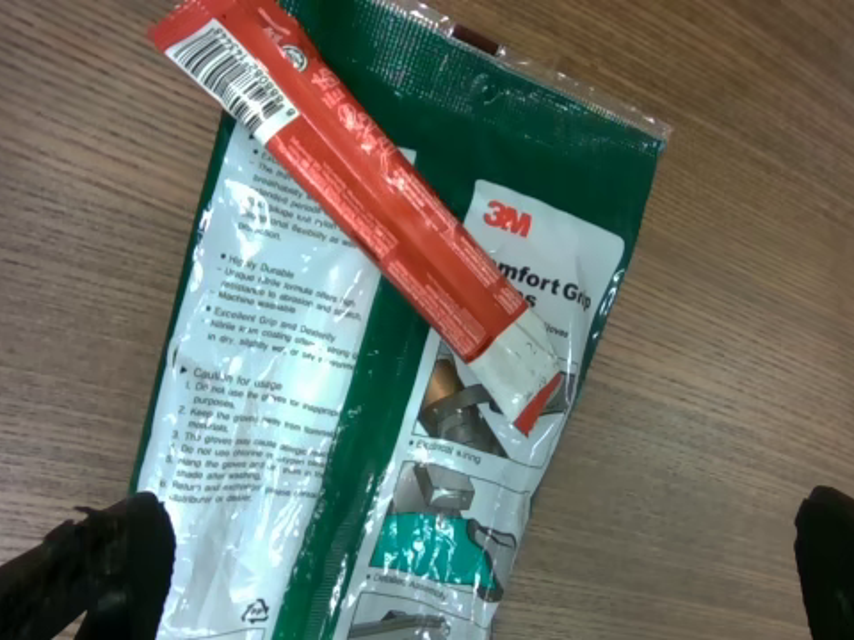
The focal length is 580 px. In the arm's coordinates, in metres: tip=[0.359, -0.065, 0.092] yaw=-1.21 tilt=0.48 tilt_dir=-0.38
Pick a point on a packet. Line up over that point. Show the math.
Packet: pixel (312, 379)
Where the gripper would land: (396, 398)
Error right in the image: about -0.026 m
Error up in the image: about 0.008 m
Image right, in the arm's axes = (cos(yaw), sin(yaw)) = (cos(-1.21), sin(-1.21)) = (0.353, -0.936)
Image up, in the arm's axes = (-sin(yaw), cos(yaw)) = (0.936, 0.353)
Move = error right * image right + error up * image up = -0.026 * (0.353, -0.936) + 0.008 * (0.936, 0.353) = (-0.002, 0.027) m
Target = tip + move = (0.359, -0.065) + (-0.002, 0.027) = (0.357, -0.038) m
Length of the move = sqrt((-0.002)^2 + 0.027^2) = 0.027 m
Lined up already (within 0.02 m)? 0.027 >= 0.02, so no
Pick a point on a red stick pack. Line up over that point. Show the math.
Red stick pack: pixel (233, 41)
Where the gripper would land: (396, 398)
Error right in the image: about -0.043 m
Error up in the image: about 0.099 m
Image right, in the arm's axes = (cos(yaw), sin(yaw)) = (cos(-1.21), sin(-1.21)) = (0.353, -0.936)
Image up, in the arm's axes = (-sin(yaw), cos(yaw)) = (0.936, 0.353)
Move = error right * image right + error up * image up = -0.043 * (0.353, -0.936) + 0.099 * (0.936, 0.353) = (0.077, 0.075) m
Target = tip + move = (0.359, -0.065) + (0.077, 0.075) = (0.436, 0.010) m
Length of the move = sqrt(0.077^2 + 0.075^2) = 0.107 m
Lined up already (within 0.02 m)? 0.107 >= 0.02, so no
